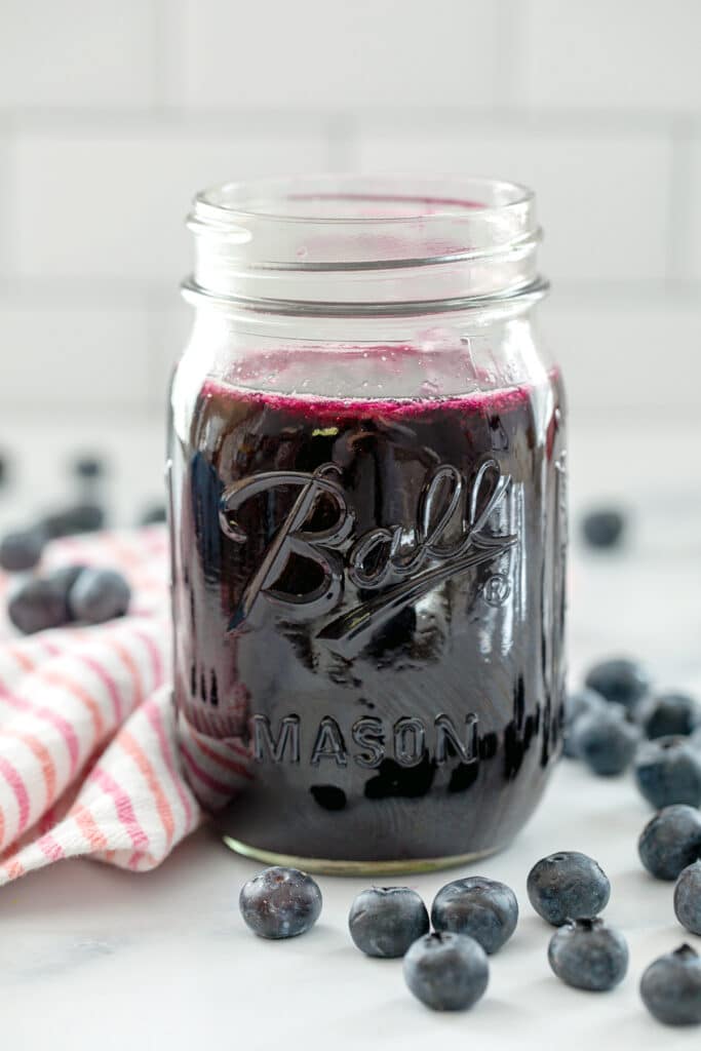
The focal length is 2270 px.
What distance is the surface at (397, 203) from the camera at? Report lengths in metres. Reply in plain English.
That's 0.505m.
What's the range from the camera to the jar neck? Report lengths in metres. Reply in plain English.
0.452m or so.
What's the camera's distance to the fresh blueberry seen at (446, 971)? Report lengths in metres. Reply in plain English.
Its depth is about 0.415m.
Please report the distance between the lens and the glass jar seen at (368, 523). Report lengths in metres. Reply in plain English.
It's roughly 0.445m from the lens.
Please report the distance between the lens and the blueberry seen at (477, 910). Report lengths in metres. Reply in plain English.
It's 0.437m away.
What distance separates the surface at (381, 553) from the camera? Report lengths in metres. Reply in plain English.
It's roughly 0.447m from the lens.
